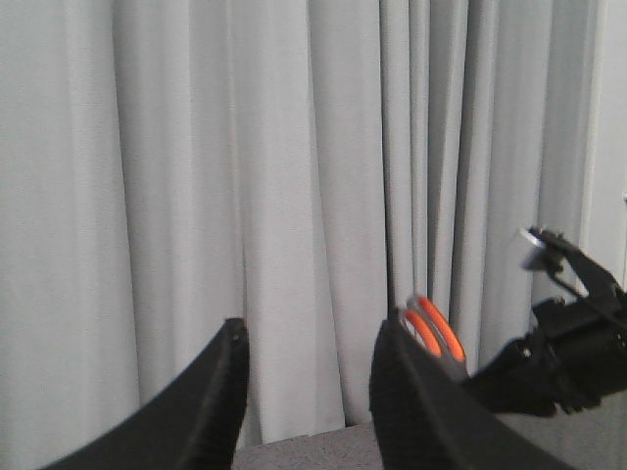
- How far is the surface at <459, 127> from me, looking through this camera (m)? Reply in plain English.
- The range from the camera to the surface at <459, 127> is 0.785 m.
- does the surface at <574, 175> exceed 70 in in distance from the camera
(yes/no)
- No.
